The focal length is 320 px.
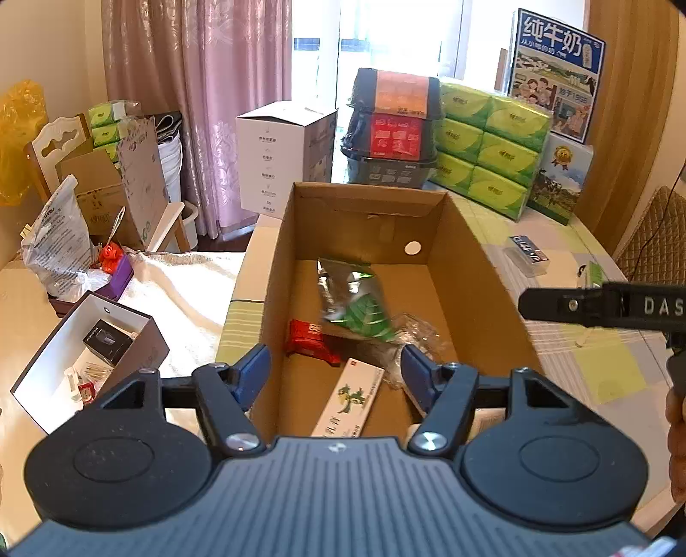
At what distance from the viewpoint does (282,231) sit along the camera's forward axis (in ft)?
1.053

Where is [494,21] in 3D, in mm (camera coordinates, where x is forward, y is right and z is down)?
(935, 689, -1094)

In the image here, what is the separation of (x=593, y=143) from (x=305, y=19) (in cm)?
140.5

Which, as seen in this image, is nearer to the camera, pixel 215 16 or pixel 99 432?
pixel 99 432

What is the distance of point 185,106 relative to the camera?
1256mm

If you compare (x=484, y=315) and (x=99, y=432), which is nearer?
(x=99, y=432)

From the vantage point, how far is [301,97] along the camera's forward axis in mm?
1503

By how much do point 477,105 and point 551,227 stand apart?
1.080 ft

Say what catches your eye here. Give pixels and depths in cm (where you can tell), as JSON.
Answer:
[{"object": "long white carton", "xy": [349, 398], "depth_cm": 28.7}, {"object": "open cardboard box", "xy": [467, 274], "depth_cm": 34.9}, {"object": "green foil packet", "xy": [356, 300], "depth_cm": 33.8}, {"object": "blue card case", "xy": [529, 254], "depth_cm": 48.4}, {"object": "red packet", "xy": [311, 336], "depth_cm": 34.3}, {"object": "crumpled clear wrapper", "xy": [413, 338]}]

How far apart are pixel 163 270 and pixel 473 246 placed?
0.825 metres

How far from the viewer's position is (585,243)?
1.936ft

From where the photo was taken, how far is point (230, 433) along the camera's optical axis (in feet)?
0.203

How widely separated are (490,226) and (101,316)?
0.927 m

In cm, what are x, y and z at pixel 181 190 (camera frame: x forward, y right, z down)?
(151.9, -82.7, -43.7)

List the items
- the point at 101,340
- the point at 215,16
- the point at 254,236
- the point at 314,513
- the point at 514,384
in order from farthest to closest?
the point at 215,16
the point at 101,340
the point at 254,236
the point at 514,384
the point at 314,513

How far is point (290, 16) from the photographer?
104.0cm

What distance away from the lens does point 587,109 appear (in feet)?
1.618

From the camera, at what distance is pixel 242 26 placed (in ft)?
3.564
